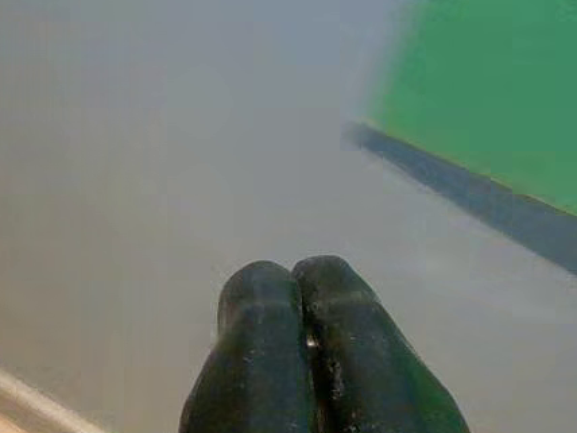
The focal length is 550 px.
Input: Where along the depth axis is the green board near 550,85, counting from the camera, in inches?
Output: 9.9 in
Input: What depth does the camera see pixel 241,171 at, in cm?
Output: 35.8 cm
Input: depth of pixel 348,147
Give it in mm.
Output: 314 mm
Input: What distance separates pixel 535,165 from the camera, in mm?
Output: 270 mm
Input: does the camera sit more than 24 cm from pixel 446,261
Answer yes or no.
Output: yes
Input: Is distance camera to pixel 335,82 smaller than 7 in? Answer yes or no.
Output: no
